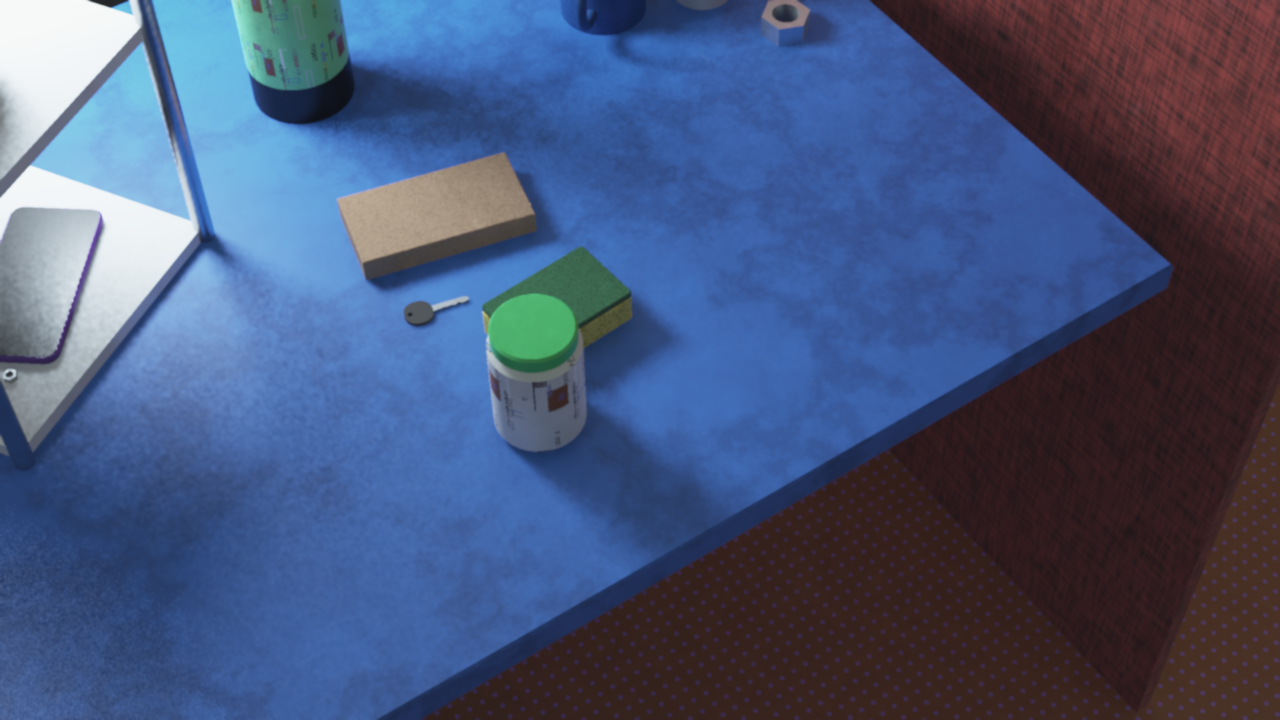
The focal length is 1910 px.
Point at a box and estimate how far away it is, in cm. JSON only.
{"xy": [436, 215], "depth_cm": 153.9}
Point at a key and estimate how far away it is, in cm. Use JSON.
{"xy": [427, 311], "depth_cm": 149.9}
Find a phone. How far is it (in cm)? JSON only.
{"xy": [43, 278], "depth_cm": 150.1}
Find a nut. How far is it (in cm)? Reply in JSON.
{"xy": [782, 15], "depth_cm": 171.0}
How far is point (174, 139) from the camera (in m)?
1.46
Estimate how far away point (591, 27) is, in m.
1.68
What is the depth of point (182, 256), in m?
1.53
